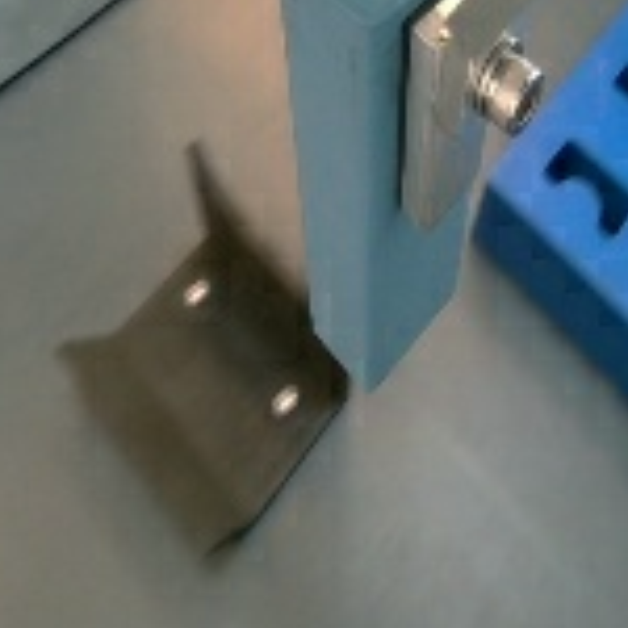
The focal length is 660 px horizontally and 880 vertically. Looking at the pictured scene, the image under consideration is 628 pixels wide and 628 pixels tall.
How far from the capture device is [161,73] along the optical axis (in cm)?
47.9

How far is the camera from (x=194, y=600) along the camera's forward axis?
34.9 centimetres

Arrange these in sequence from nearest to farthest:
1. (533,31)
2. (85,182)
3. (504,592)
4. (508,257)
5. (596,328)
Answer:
(504,592) → (596,328) → (508,257) → (85,182) → (533,31)

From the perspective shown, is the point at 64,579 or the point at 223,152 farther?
the point at 223,152

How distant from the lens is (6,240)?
428mm

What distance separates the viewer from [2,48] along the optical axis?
46.9cm

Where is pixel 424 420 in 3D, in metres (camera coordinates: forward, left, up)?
(0.382, -0.065, -0.046)

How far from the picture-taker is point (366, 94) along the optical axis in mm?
121

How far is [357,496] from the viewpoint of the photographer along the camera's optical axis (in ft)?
1.203

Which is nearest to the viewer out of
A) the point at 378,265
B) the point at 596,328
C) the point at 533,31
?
the point at 378,265

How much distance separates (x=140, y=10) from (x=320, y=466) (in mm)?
307

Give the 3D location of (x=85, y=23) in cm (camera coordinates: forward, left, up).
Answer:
(49.8, 17.4, 16.7)

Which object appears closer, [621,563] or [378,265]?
[378,265]

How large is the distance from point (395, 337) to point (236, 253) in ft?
0.704

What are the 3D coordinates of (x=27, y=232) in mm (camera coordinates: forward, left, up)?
(430, 185, 40)

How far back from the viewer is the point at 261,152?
1.484ft

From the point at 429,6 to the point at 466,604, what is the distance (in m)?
0.285

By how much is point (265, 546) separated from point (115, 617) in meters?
0.080

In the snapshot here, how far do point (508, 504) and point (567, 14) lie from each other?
308mm

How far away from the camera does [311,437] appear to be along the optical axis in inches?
14.66

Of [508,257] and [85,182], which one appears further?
[85,182]

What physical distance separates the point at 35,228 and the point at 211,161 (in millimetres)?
117

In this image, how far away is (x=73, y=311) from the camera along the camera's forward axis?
1.340 ft
